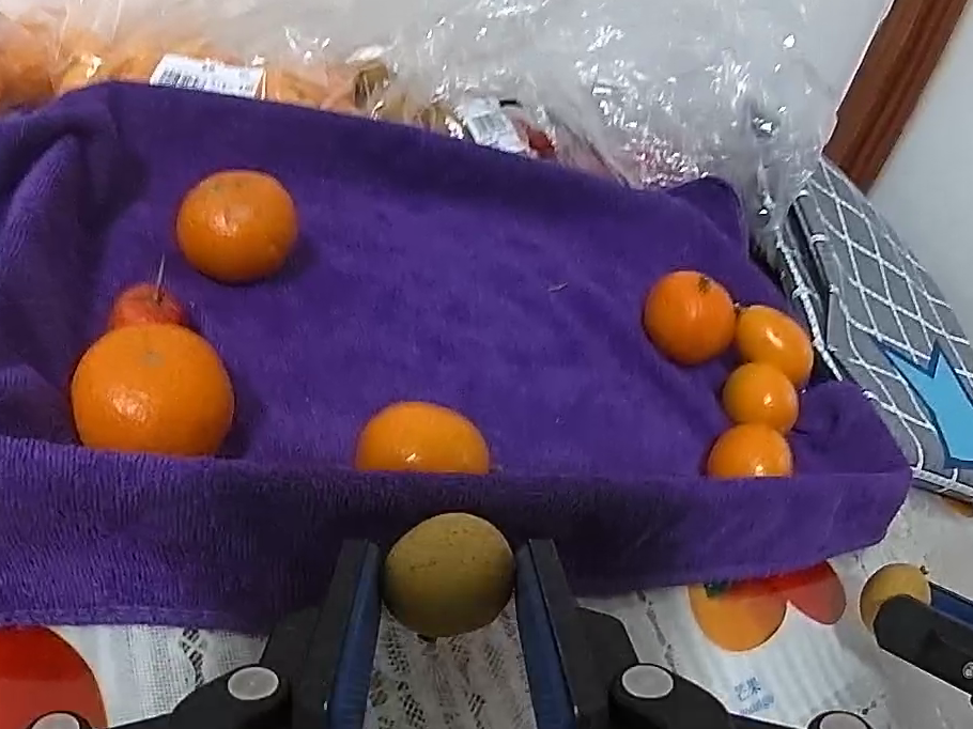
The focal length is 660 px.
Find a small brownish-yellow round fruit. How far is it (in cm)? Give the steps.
Position in the image: (449, 567)
Endpoints: (449, 513), (449, 637)
Apparent size = 637 - 513 = 124 px
Actual size ≈ 2.4 cm
Distance from the camera = focal length * actual size / apparent size = 660 * 2.4 / 124 = 12.8 cm
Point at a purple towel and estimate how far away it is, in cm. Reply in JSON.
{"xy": [415, 301], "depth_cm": 24.5}
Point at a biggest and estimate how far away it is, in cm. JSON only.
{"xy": [153, 390], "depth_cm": 13.7}
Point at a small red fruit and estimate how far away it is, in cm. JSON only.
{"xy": [148, 305], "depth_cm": 16.7}
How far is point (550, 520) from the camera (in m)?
0.152
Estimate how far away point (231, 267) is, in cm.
20.6
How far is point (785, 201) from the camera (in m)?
0.377
